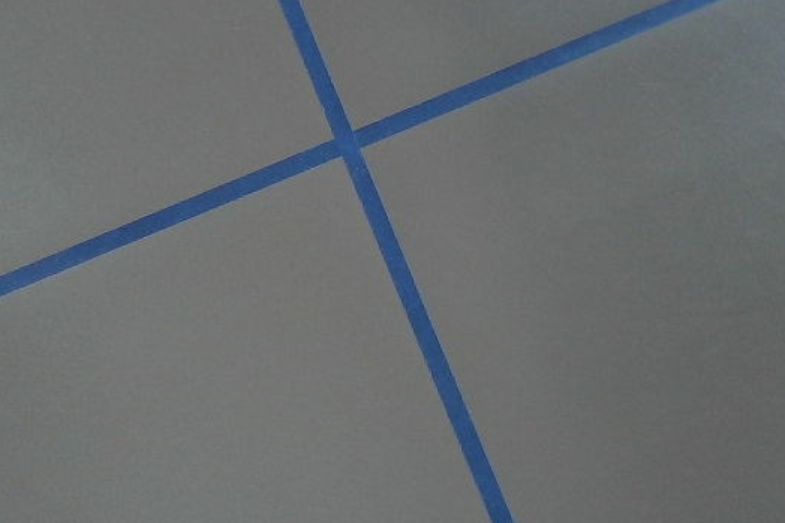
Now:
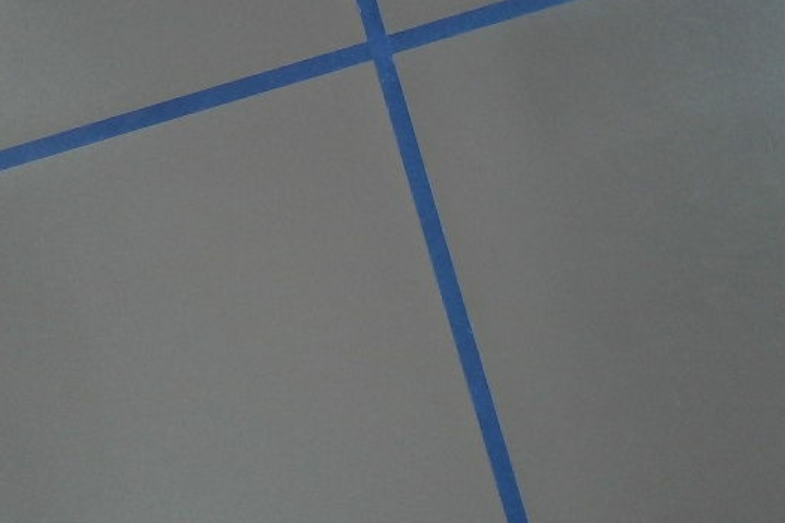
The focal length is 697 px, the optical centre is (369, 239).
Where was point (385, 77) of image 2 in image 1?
[356, 171]
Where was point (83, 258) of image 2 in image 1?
[70, 383]
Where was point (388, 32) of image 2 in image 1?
[354, 127]
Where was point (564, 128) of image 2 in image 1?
[538, 203]
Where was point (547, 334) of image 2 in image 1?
[547, 414]
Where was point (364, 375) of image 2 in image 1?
[366, 475]
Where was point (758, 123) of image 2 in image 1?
[731, 178]
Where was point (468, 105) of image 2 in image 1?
[440, 191]
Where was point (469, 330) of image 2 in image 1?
[468, 417]
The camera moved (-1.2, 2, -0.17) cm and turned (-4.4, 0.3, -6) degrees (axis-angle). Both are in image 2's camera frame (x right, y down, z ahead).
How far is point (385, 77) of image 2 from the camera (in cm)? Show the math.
In image 1: (356, 171)
Lens distortion: small
Without the rotation = (356, 171) rotated by (4.4, -0.3, 6) degrees = (362, 115)
Parallax in y = 115 - 77 = 38 px
Pixels from centre = 115 - 239 = -124 px
Depth = (focal length * move down - pixels from centre * move ahead) / parallax = (697 * 2 - (-124) * (-0.17)) / 38 = (1394 - 21.08) / 38 = 1372.92 / 38 = 36.1 cm
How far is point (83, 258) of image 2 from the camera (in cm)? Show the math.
In image 1: (70, 383)
Lens distortion: small
Without the rotation = (70, 383) rotated by (4.4, -0.3, 6) degrees = (58, 297)
Parallax in y = 297 - 258 = 39 px
Pixels from centre = 297 - 239 = 58 px
Depth = (focal length * move down - pixels from centre * move ahead) / parallax = (697 * 2 - 58 * (-0.17)) / 39 = (1394 - (-9.86)) / 39 = 1403.86 / 39 = 36.0 cm
